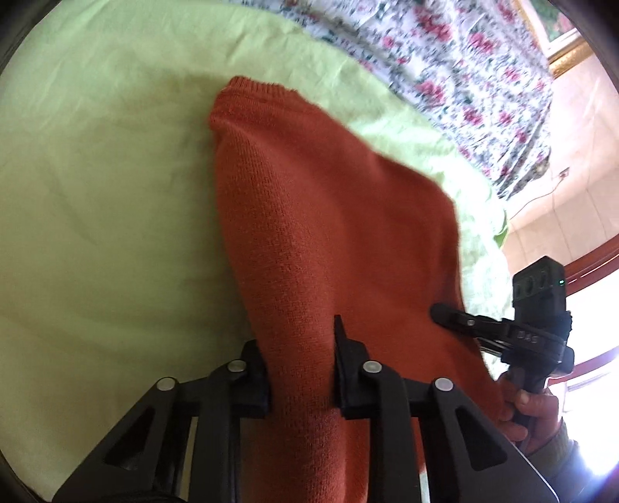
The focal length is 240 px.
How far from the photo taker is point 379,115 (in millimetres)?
242

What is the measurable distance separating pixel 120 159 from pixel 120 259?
7.0cm

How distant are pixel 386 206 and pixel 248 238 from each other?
0.136m

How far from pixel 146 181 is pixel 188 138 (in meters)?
0.048

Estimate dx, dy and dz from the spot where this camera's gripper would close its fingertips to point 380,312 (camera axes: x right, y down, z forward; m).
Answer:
(0.053, 0.003, 0.031)

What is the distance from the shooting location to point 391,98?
0.786 ft

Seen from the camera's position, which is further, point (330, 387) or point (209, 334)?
point (209, 334)

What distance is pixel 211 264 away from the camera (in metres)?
0.128

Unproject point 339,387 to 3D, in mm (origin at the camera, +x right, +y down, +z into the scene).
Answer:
(11, 44, 73)

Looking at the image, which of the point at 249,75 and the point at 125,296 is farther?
the point at 249,75

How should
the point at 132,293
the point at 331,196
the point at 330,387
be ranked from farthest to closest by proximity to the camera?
the point at 331,196 > the point at 132,293 > the point at 330,387

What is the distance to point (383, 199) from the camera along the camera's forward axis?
0.188 m

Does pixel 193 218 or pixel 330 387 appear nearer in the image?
pixel 330 387

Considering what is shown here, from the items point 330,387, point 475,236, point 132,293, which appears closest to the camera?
point 330,387

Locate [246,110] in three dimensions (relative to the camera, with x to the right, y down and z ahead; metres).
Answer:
(-0.040, -0.100, 0.135)

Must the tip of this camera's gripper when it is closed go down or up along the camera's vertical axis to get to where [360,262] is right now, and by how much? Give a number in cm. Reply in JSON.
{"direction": "up", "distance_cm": 3.2}

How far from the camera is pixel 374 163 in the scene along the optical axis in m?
0.188

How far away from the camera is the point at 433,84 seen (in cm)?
23.0

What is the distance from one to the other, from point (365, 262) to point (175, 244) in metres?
0.125

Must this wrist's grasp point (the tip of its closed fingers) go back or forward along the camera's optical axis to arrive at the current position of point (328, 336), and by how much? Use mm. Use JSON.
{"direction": "back", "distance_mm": 42}

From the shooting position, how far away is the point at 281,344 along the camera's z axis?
0.082 metres

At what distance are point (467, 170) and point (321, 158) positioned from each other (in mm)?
394

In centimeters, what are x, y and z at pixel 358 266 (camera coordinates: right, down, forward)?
(3.7, 0.5, 16.3)

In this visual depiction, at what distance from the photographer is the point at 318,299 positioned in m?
0.094

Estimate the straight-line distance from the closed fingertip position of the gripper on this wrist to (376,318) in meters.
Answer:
0.057

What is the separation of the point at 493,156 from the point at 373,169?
450 mm

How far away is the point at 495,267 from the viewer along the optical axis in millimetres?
436
